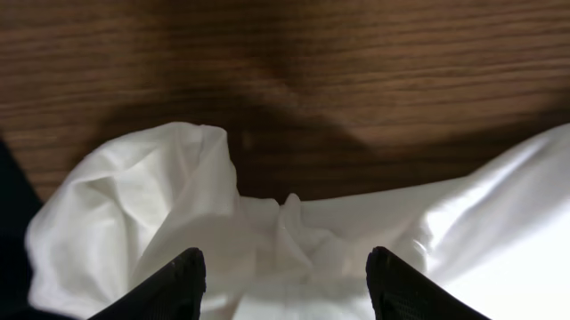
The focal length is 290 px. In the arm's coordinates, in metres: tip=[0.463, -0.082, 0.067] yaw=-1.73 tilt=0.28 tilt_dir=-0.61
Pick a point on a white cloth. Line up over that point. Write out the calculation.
White cloth: pixel (147, 203)
Where the gripper would land: (269, 194)
Error right in the image: about -0.062 m
Error up in the image: about 0.001 m
Image right, in the arm's axes = (cos(yaw), sin(yaw)) = (cos(-1.73), sin(-1.73)) = (-0.159, -0.987)
Image up, in the arm's axes = (-sin(yaw), cos(yaw)) = (0.987, -0.159)
Move = error right * image right + error up * image up = -0.062 * (-0.159, -0.987) + 0.001 * (0.987, -0.159) = (0.011, 0.061) m
Goal = tip + move = (0.463, -0.082) + (0.011, 0.061) = (0.474, -0.021) m
Distance to move = sqrt(0.011^2 + 0.061^2) = 0.062 m
Lined up before the move (within 0.02 m)? 0.062 >= 0.02, so no
